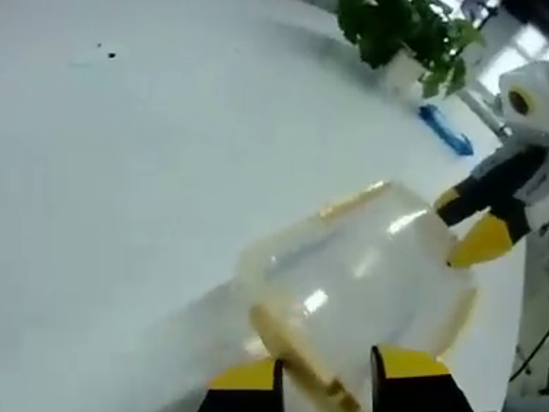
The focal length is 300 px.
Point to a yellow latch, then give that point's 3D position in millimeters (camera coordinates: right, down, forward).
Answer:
(299, 364), at (8, 62, 105)

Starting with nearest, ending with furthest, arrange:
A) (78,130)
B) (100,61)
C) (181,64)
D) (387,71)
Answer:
(78,130), (100,61), (181,64), (387,71)

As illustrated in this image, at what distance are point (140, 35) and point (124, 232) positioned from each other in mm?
316

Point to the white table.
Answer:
[47,188]

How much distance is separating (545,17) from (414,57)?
5296 millimetres

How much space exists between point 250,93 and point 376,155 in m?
0.193

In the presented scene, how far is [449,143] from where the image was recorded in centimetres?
64.8

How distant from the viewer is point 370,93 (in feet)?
1.909

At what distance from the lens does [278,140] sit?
319 millimetres

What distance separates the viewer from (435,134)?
2.107ft

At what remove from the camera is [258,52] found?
45.8 cm

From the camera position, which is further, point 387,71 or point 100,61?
point 387,71

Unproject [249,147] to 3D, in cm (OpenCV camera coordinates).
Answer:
(-2.6, -5.7, 28.9)

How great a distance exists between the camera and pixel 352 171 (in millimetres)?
347

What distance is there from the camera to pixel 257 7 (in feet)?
2.251

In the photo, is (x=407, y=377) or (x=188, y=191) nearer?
(x=407, y=377)

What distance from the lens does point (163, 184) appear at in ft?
0.716

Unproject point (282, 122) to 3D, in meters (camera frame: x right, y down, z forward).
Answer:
(0.008, -0.099, 0.346)

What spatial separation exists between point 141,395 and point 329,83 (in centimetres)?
52.2
